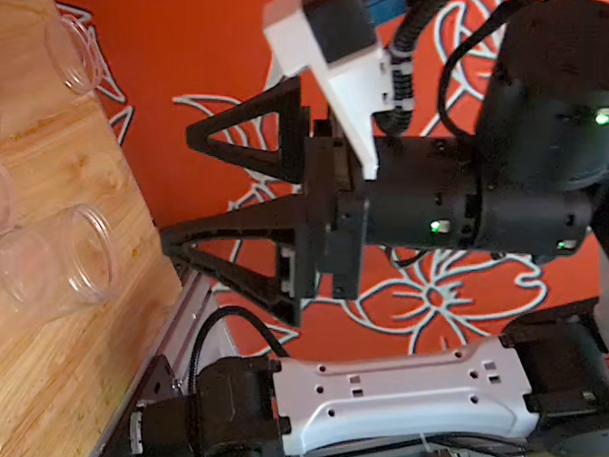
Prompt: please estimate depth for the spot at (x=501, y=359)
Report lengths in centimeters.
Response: 56.8 centimetres

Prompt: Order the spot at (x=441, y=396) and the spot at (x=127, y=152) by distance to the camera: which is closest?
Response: the spot at (x=441, y=396)

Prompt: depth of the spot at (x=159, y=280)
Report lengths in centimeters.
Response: 73.9 centimetres

